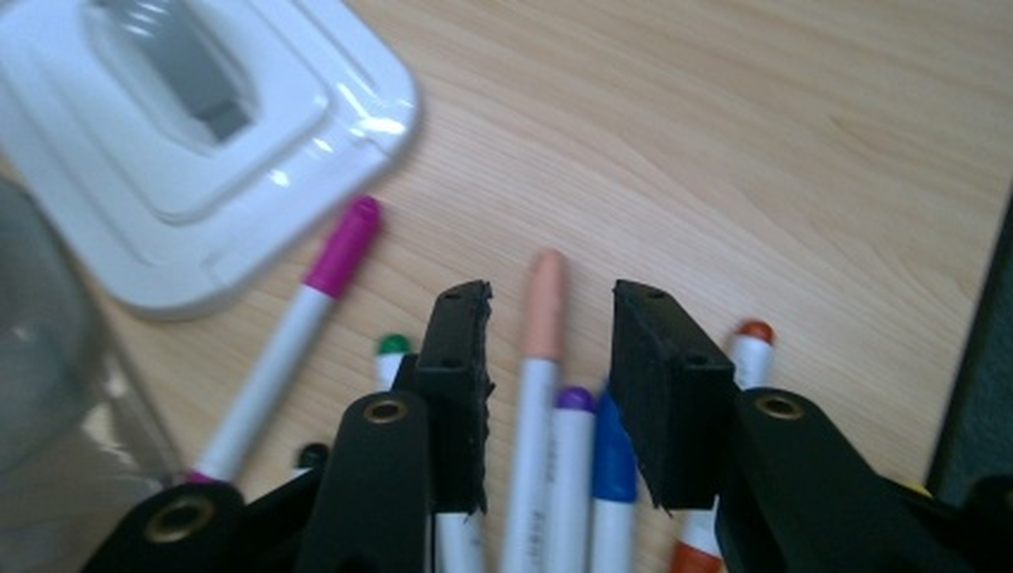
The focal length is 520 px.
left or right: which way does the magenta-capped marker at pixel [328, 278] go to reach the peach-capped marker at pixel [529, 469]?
Right
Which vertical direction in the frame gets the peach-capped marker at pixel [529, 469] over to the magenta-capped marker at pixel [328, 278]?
Up
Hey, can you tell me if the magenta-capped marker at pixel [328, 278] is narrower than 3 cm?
Yes
